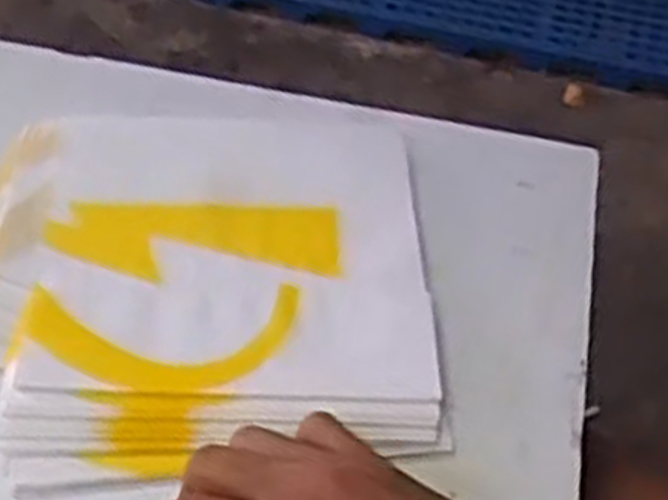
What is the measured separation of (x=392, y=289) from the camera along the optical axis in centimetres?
53.5

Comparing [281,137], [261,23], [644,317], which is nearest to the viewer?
[281,137]

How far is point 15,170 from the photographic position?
0.571 meters

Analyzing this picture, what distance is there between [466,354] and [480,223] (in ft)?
0.300

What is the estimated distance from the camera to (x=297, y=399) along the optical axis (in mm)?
480

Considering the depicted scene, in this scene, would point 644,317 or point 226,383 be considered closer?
point 226,383

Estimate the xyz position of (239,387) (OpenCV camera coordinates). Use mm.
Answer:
(-38, 55, 479)

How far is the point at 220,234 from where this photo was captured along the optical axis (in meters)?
0.553

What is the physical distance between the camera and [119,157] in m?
0.585

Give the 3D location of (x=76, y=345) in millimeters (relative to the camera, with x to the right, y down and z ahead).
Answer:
(-109, 40, 497)

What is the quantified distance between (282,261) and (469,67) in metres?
1.564

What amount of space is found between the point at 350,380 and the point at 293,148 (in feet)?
0.501

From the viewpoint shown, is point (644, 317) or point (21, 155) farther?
point (644, 317)

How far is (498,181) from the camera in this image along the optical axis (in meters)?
0.611

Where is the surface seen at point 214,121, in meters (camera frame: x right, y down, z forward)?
(-0.062, -0.067, 0.610)

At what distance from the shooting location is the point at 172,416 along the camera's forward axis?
473 mm

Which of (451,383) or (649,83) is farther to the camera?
(649,83)

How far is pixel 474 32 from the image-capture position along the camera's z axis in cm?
209.9

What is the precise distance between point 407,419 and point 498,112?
155.9cm

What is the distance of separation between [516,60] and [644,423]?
0.859 m

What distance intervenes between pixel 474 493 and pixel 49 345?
183 mm

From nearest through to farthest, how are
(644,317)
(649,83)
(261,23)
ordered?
(644,317) < (649,83) < (261,23)

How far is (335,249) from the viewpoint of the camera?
0.551m
